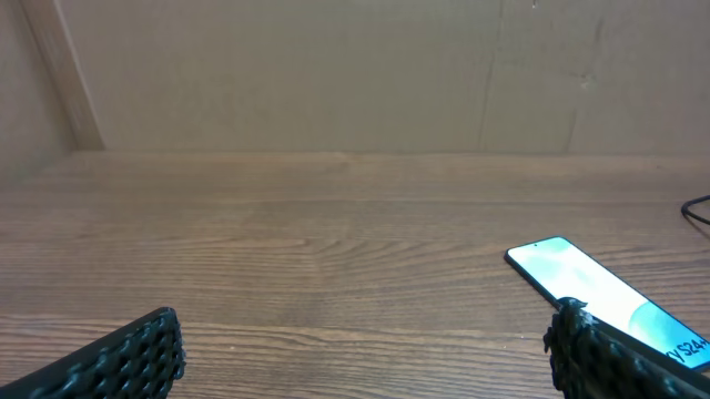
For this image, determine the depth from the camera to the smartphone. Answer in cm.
around 34.9cm
